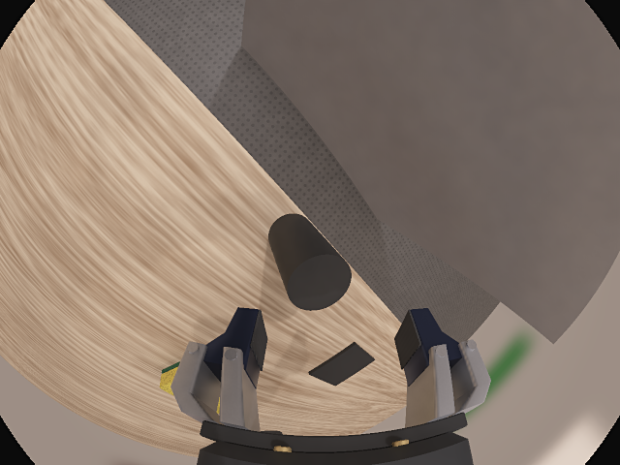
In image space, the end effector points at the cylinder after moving up.
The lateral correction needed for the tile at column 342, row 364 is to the right.
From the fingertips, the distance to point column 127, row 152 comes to 17.6 cm.
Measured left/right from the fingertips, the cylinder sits 1.2 cm left.
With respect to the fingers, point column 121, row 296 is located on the left.
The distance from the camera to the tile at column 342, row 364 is 27.9 cm.
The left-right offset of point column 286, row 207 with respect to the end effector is 3.2 cm left.
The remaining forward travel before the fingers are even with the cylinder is 3.2 cm.
